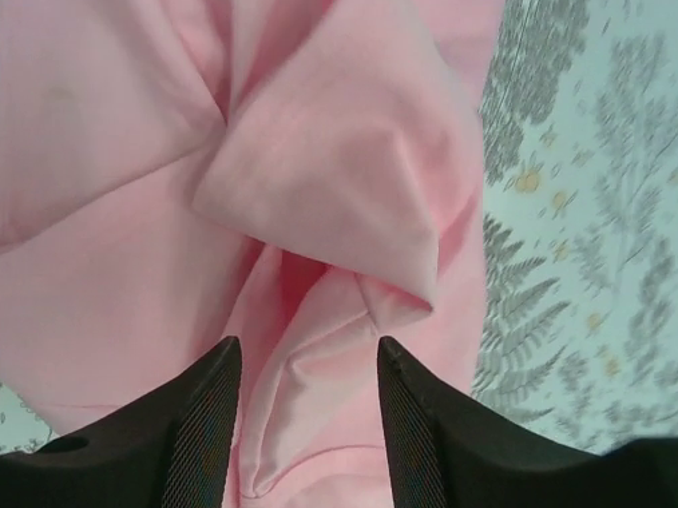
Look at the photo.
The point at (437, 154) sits 223 mm from the camera.
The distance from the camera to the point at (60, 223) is 219 mm.
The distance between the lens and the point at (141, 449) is 68 mm.
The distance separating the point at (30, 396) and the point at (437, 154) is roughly 208 mm.
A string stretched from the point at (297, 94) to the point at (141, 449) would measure 164 mm.
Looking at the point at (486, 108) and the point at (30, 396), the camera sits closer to the point at (30, 396).
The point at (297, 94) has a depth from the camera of 206 mm.
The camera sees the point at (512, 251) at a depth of 313 mm.
